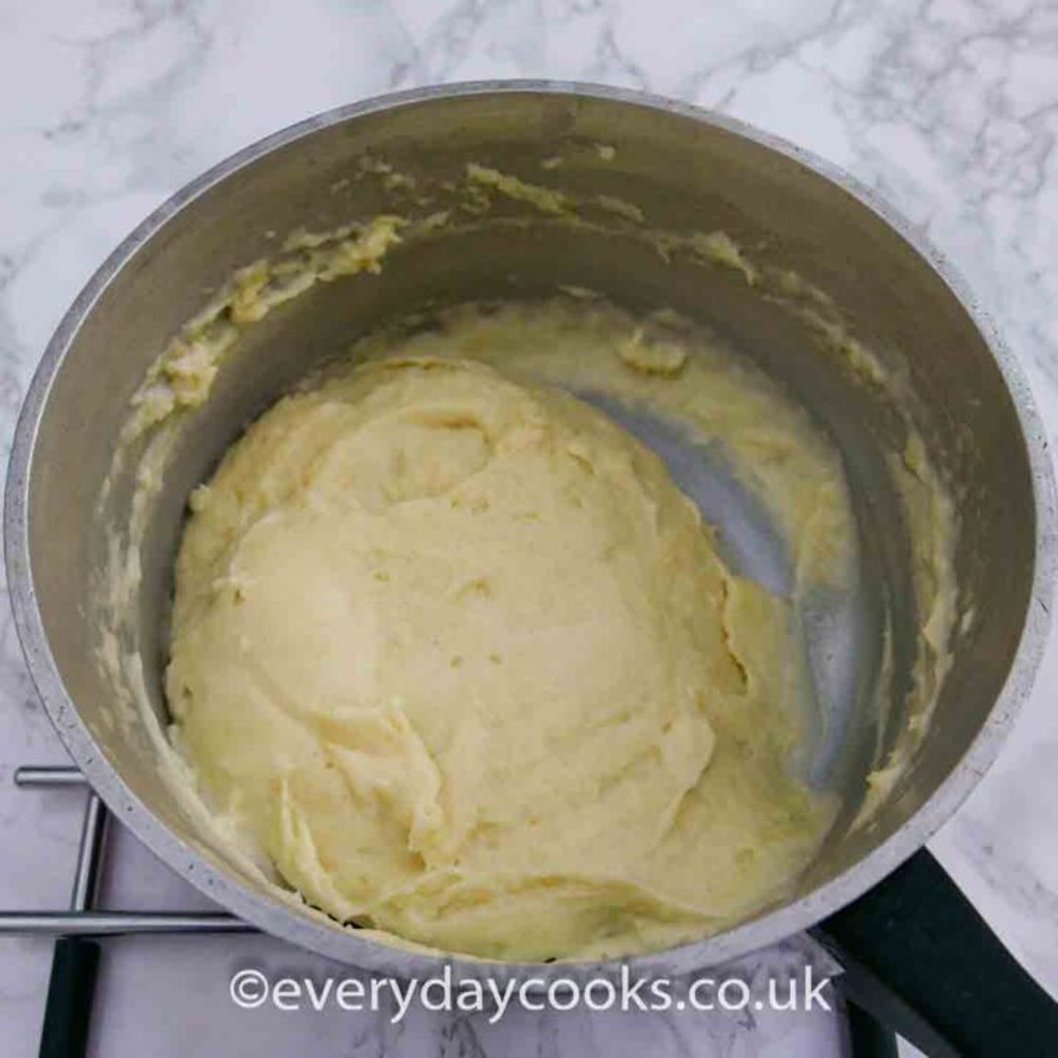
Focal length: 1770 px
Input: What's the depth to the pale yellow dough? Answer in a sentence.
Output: Its depth is about 328 millimetres.
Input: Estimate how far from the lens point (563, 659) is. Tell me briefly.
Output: Roughly 331 millimetres.
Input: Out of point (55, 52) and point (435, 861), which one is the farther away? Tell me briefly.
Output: Looks like point (55, 52).
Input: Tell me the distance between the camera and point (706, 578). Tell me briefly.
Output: Looks like 350 millimetres.
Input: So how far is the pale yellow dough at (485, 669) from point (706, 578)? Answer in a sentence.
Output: It's about 51 millimetres.
